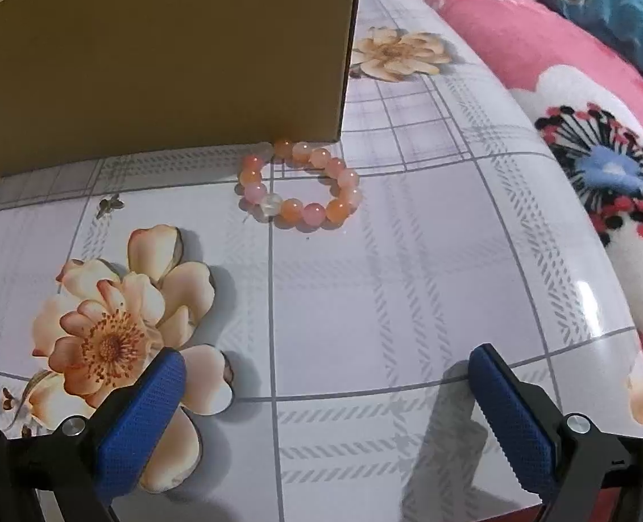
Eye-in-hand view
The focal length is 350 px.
The image puts point (229, 146) at a depth of 17 cm.
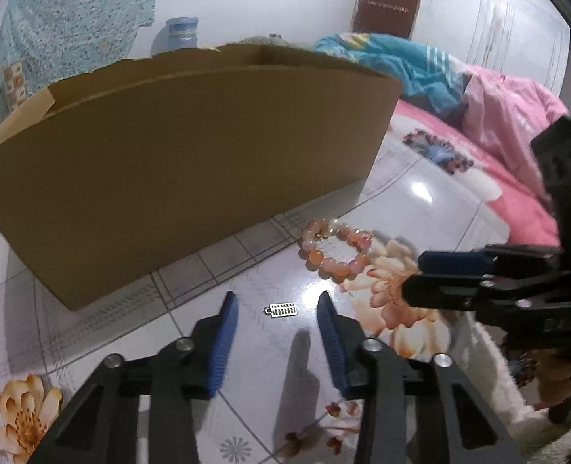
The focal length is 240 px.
The image puts point (266, 71) at a depth of 10 cm.
